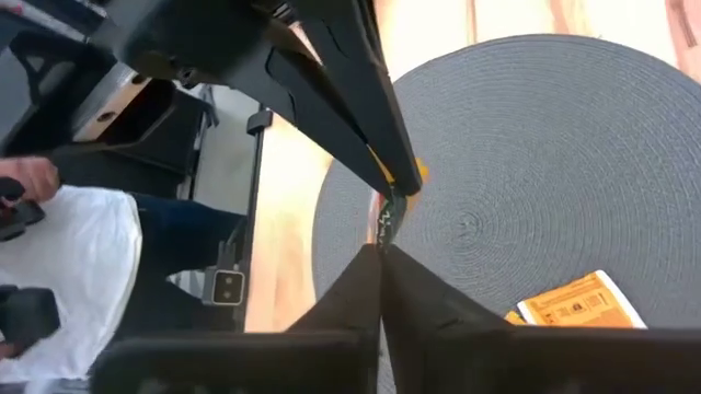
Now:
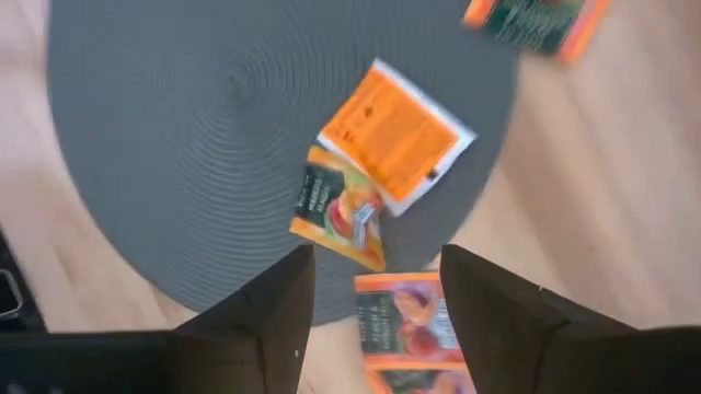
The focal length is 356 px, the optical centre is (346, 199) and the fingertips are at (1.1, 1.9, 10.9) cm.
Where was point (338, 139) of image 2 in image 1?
[537, 314]
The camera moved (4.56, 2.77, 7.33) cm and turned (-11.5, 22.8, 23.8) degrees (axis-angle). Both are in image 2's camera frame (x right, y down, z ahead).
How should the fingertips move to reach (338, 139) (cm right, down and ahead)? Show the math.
In image 1: (537, 314)
Lens distortion: small
Corrected for the turn = (537, 314) rotated by (11.5, -22.8, -23.8) degrees = (392, 184)
Shift in x = 392 − 338 = 54 px
Pixels from centre = 392 − 346 = 46 px
Depth = (focal length × move right − pixels from centre × move ahead) ÷ shift = (356 × 4.56 − 46 × 7.33) ÷ 54 = (1623.36 − 337.18) ÷ 54 = 1286.18 ÷ 54 = 23.8 cm
Right of the camera = (x − centre x) × depth ÷ focal length = (338 − 346) × 23.8 ÷ 356 = -0.5 cm
Down from the camera = (y − centre y) × depth ÷ focal length = (139 − 199) × 23.8 ÷ 356 = -4.0 cm
Offset = (right, down, depth) − fingertips = (-0.5, -4.0, 23.8) − (1.1, 1.9, 10.9) = (-1.6, -5.9, 12.9) cm
Between the fingers? no
